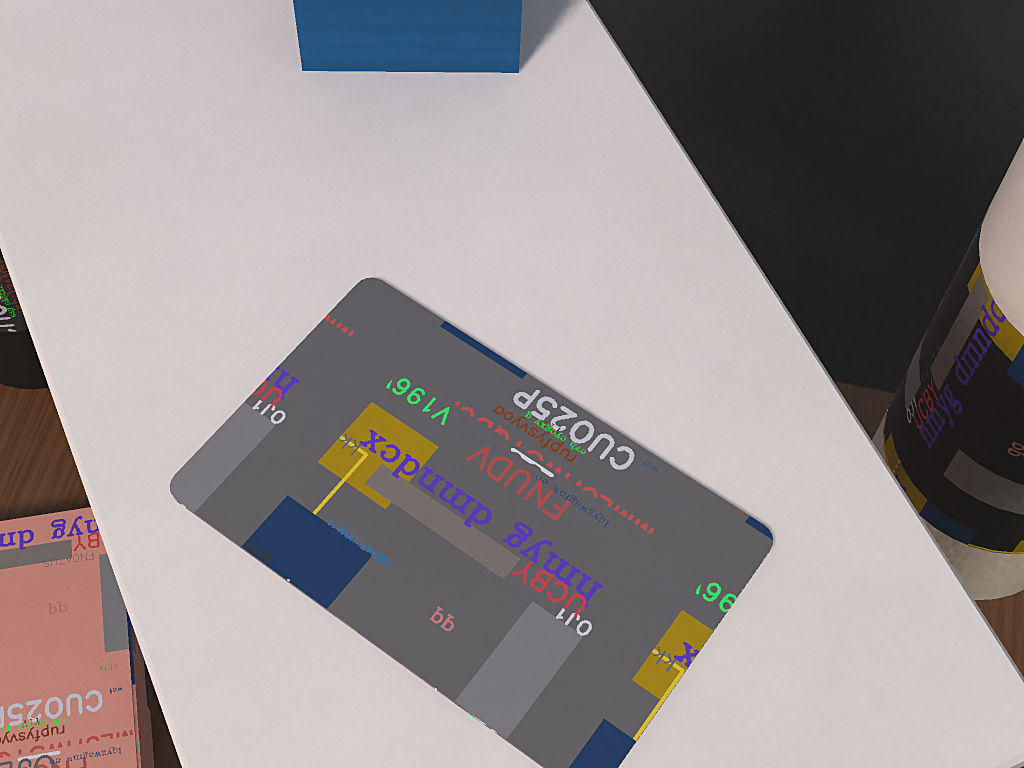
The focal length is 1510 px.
Question: Which lies at a shorter distance from the camera: point (974, 433) or the card at (476, 527)?
a) point (974, 433)
b) the card at (476, 527)
Answer: b

Question: Which lies at a shorter distance from the camera: point (899, 367) or point (521, 325)?
a) point (521, 325)
b) point (899, 367)
Answer: a

Question: Estimate the distance from the camera to point (515, 338).
a) 55 centimeters
b) 27 centimeters
Answer: b

